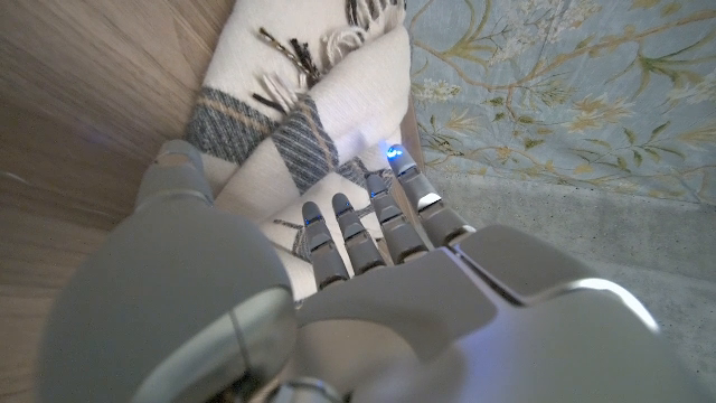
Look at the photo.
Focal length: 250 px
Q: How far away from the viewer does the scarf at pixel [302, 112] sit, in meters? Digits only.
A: 0.170
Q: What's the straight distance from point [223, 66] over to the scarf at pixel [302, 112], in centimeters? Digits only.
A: 5.5
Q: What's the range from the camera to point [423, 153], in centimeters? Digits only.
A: 82.5
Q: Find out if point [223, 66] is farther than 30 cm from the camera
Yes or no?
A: No
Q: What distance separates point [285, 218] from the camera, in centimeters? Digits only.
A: 21.9
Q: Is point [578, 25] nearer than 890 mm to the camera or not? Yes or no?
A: Yes
